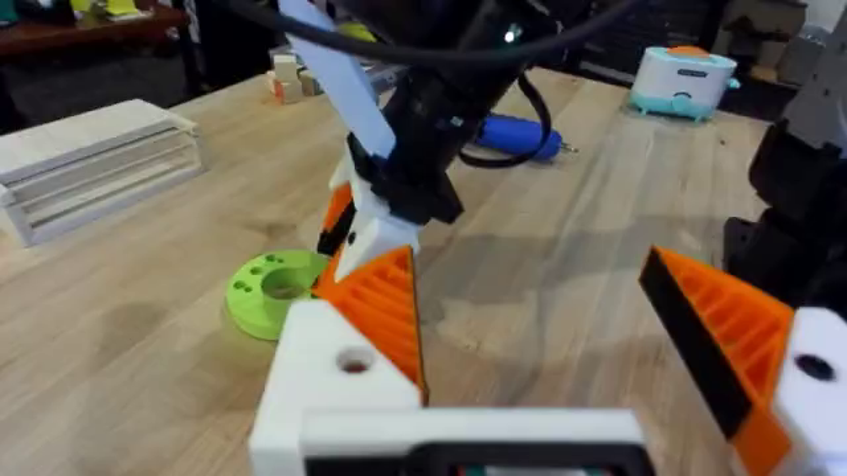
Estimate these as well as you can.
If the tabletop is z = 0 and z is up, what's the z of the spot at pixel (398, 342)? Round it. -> 19 cm.
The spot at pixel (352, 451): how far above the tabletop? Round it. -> 21 cm.
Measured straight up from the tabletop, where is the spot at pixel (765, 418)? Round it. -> 20 cm.
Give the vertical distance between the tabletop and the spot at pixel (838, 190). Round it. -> 13 cm.
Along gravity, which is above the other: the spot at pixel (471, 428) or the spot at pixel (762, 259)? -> The spot at pixel (471, 428).
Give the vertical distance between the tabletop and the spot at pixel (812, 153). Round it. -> 15 cm.
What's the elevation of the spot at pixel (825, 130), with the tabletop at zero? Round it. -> 17 cm.
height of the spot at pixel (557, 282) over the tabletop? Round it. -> 0 cm.
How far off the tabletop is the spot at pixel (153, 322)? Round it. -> 0 cm.
